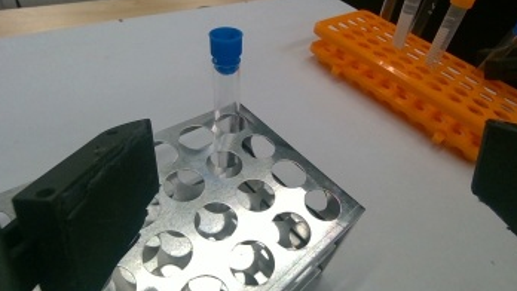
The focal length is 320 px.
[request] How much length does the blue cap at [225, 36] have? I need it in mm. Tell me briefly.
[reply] It's about 23 mm long.
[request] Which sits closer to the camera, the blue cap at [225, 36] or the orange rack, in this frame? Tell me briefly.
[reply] The blue cap, it seems.
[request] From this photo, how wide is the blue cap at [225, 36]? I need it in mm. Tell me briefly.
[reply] The blue cap at [225, 36]: about 14 mm.
